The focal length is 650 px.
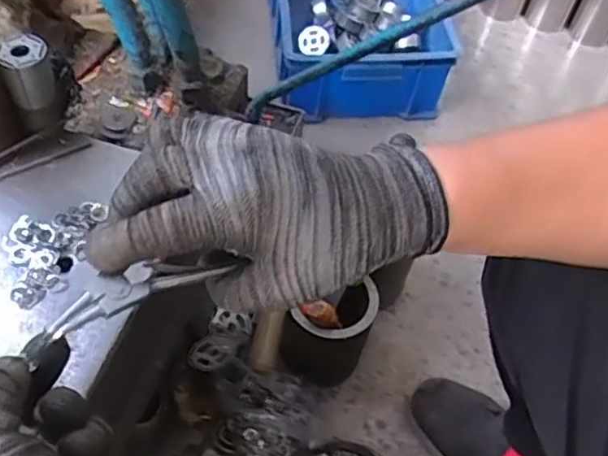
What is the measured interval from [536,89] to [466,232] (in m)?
1.02

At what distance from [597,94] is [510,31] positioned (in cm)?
22.0

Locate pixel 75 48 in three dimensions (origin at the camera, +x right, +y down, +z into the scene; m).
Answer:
(-0.262, -0.202, 0.742)

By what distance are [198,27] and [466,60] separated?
550 mm

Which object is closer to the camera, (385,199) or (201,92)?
(385,199)

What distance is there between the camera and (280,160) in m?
0.33

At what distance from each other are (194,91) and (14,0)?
0.22 metres

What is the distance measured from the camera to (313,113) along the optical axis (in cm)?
119.8

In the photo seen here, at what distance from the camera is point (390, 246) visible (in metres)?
0.34

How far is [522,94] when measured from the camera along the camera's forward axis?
1.26 metres

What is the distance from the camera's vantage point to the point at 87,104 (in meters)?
0.69

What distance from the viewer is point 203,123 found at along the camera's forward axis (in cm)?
35.0

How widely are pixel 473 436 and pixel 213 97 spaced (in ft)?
1.66

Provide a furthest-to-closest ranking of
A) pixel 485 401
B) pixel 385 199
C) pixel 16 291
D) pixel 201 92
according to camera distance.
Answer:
1. pixel 485 401
2. pixel 201 92
3. pixel 16 291
4. pixel 385 199

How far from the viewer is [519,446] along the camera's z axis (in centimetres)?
70.8

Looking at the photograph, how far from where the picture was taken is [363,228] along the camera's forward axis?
333 millimetres

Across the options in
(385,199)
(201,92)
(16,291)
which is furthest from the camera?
(201,92)

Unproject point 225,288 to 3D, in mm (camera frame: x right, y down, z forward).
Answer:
(-43, 33, 347)

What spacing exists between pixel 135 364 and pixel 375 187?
46.1 cm

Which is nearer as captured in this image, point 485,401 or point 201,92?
point 201,92

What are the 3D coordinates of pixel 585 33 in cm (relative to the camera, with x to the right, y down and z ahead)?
(55.0, -37.8, 135.7)

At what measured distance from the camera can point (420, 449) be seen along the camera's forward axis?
2.760 ft

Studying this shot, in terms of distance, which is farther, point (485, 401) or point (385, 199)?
point (485, 401)
